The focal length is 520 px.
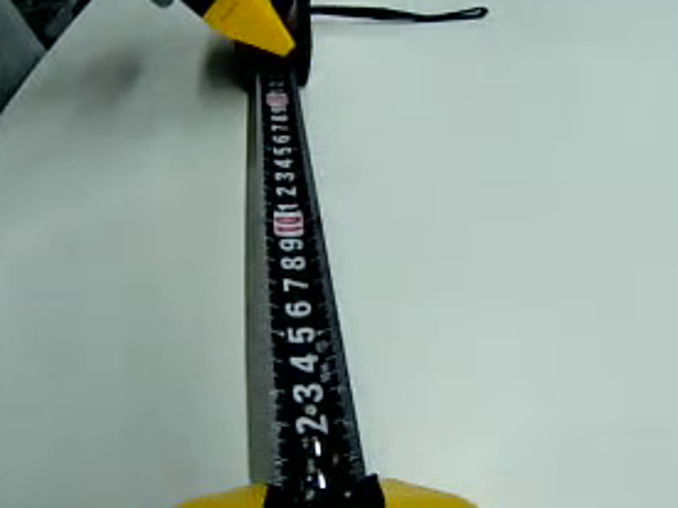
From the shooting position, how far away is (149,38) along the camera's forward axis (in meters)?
0.37

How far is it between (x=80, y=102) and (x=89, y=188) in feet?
0.33

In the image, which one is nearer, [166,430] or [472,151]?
[166,430]

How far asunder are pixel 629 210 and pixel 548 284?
74mm

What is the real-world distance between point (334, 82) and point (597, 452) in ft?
0.81

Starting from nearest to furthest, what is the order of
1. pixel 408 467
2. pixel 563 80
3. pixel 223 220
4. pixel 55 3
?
pixel 408 467 < pixel 223 220 < pixel 563 80 < pixel 55 3

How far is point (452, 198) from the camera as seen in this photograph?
0.23m

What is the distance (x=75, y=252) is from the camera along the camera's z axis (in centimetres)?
20.3

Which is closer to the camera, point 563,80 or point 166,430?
point 166,430

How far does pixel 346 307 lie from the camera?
185 mm

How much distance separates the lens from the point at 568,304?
186mm

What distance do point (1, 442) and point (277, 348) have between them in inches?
4.06

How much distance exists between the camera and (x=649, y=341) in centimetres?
17.3

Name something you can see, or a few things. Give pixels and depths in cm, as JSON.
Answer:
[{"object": "numbered blade", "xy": [289, 274], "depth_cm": 16.9}]

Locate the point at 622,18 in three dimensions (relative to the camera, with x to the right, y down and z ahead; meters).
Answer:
(0.291, -0.238, 0.437)

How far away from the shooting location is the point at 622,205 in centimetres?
22.8

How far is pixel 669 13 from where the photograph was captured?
0.48 meters

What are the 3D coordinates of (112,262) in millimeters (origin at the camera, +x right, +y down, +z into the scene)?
(-93, 4, 199)
